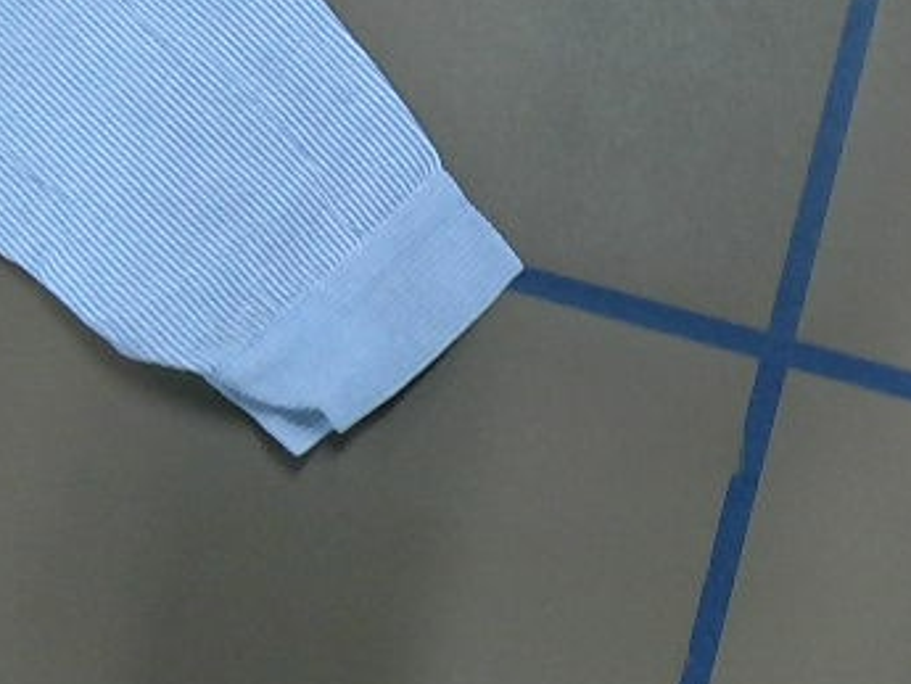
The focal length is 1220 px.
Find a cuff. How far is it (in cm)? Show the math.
Pixel: (431, 270)
Edge pixels: (258, 422), (486, 221)
Span in pixels = √((486 - 258)² + (422 - 221)²) = 304 px
Physical span ≈ 10.2 cm
Distance from the camera = focal length · physical span / span in pixels = 1220 · 10.2 / 304 = 40.9 cm
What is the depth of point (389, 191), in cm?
41.4
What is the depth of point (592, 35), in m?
0.43
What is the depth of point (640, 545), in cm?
41.1
